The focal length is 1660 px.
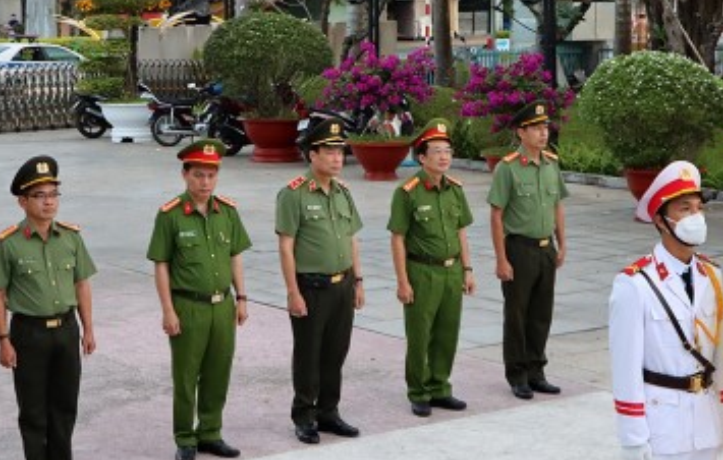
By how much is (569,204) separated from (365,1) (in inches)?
434

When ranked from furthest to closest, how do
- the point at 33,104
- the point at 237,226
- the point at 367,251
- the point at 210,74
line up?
the point at 33,104, the point at 210,74, the point at 367,251, the point at 237,226

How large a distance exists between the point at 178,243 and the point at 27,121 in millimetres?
21443

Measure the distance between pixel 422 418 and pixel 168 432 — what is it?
1.40 m

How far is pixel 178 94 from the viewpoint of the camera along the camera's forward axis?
2672 centimetres

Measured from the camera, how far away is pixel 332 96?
21.4 m

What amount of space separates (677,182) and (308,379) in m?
3.45

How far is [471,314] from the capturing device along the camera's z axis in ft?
40.3

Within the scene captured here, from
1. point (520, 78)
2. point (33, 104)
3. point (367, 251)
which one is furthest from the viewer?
point (33, 104)

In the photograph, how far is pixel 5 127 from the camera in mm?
28835

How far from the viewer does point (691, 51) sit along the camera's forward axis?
21940 millimetres

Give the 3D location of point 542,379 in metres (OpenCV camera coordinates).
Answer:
(1.08, 0.89, 9.81)

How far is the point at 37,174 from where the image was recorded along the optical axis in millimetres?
7690

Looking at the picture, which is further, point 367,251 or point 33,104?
point 33,104

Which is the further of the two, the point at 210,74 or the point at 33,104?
the point at 33,104

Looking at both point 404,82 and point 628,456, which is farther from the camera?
point 404,82

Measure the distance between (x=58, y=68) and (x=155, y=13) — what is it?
1069 centimetres

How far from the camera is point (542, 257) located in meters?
9.68

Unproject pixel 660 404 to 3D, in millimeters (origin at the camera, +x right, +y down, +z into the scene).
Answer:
(1038, 604, 5711)

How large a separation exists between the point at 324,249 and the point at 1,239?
1.76 metres

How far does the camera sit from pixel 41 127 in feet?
96.1

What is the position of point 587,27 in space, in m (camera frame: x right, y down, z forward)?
(5.48, -4.92, 40.24)

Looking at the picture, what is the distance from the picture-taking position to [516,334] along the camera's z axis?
9686mm
